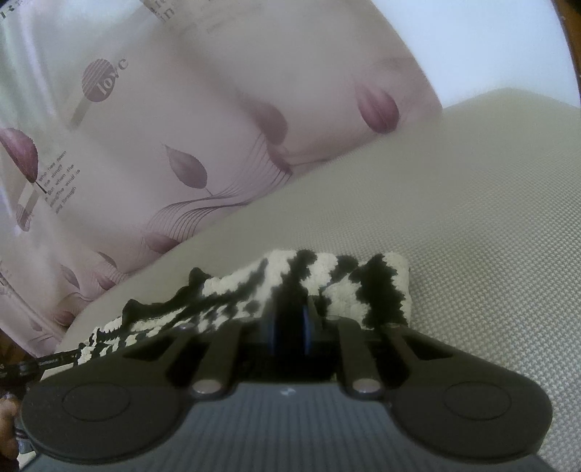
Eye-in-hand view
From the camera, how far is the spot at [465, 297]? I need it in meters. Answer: ~0.124 meters.
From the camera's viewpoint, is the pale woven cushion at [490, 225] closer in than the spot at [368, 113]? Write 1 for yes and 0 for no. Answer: 1
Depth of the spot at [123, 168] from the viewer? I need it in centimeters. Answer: ~39.8 centimeters.
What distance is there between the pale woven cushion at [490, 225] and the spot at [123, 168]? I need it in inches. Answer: ~19.7 inches.
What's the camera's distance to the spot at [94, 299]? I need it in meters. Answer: ~0.616 meters.
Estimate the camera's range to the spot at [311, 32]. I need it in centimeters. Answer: ~26.6 centimeters.
